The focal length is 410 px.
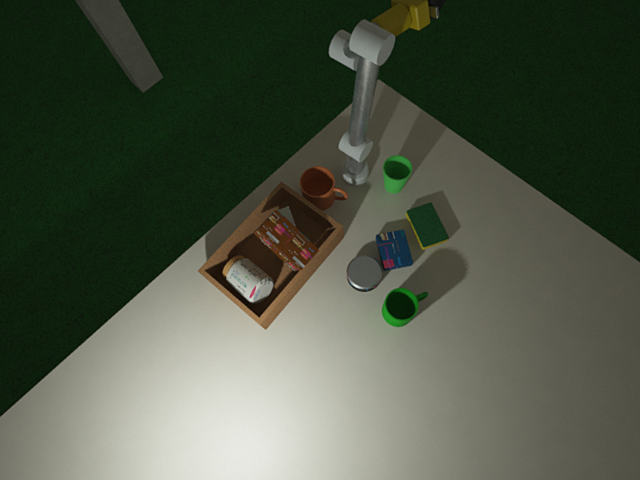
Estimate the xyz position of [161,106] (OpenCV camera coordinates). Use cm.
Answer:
(-82.9, -69.5, 214.4)

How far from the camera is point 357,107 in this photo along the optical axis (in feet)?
2.79

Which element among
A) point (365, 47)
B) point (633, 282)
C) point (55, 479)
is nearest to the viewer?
point (365, 47)

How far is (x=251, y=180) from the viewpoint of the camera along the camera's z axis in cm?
195.4

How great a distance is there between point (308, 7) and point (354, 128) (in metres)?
1.79

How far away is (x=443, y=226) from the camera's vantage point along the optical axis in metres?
1.02

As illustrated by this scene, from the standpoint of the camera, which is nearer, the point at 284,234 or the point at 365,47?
the point at 365,47

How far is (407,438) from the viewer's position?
879mm

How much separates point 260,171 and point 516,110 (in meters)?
1.28

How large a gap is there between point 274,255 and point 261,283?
127mm

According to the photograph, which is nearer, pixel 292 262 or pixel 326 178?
pixel 292 262

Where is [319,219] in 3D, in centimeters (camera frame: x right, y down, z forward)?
(-0.1, -5.1, 102.8)

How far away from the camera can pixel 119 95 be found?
2.19 m

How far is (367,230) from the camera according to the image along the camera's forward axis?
1053 millimetres

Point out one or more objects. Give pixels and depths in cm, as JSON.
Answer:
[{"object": "box", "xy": [394, 250], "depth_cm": 100.2}, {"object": "sponge", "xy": [426, 226], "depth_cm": 102.2}, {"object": "can", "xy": [364, 273], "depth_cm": 97.8}, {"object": "cup", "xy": [396, 171], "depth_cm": 107.7}]

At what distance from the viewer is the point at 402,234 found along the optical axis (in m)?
1.02

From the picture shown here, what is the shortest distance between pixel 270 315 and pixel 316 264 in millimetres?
164

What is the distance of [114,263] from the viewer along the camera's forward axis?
1.85 metres
